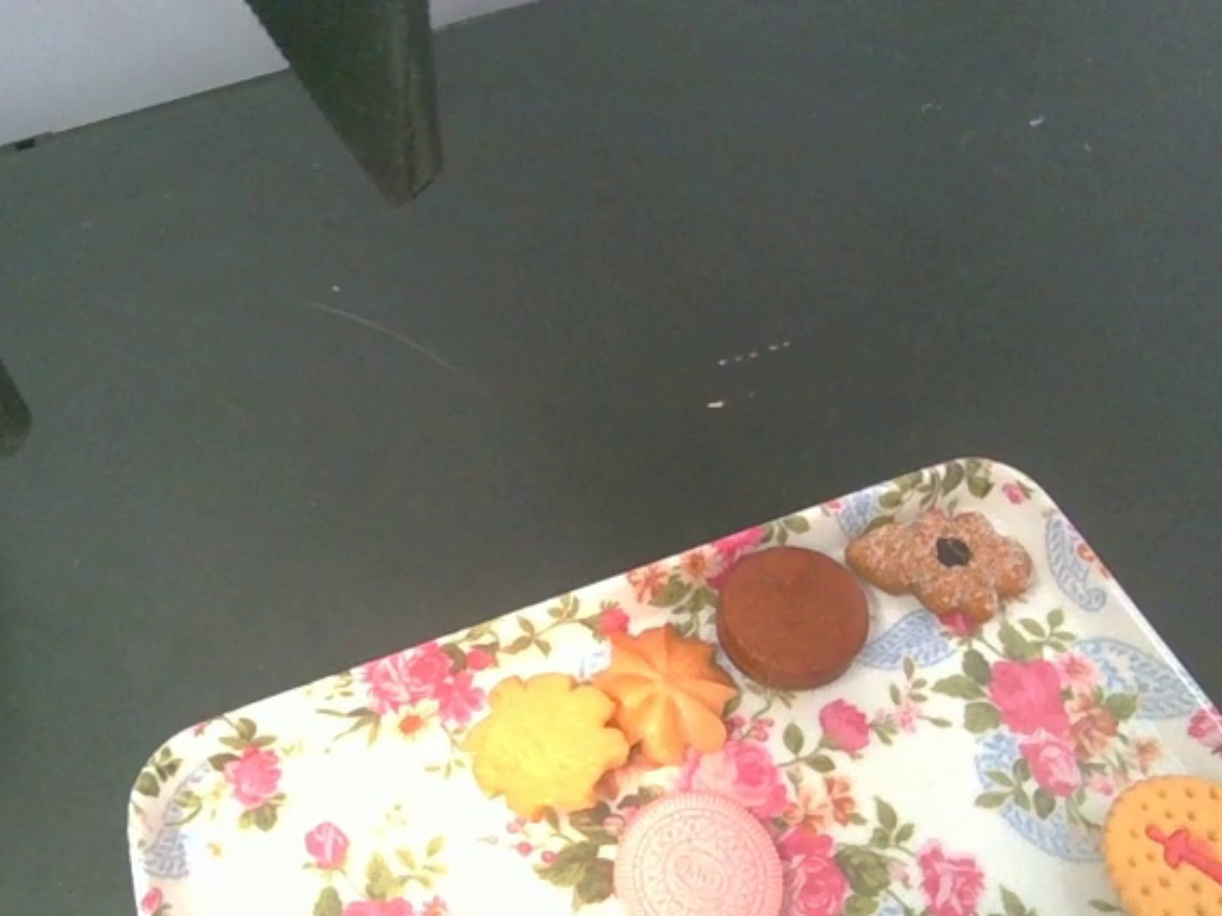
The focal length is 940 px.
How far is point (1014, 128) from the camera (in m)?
0.422
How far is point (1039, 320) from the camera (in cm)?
36.1
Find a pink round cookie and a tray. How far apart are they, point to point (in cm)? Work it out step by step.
Pink round cookie: at (695, 852), depth ≈ 25.1 cm
Tray: at (320, 839), depth ≈ 26.5 cm
Difference across the image ≈ 10.4 cm
Depth difference = 26.5 - 25.1 = 1.4 cm
Straight-line distance = √(difference across the image² + depth difference²) = √(10.4² + 1.4²) = 10.5 cm
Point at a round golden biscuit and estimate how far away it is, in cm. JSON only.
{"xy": [1201, 861], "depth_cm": 23.8}
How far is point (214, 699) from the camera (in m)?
0.291
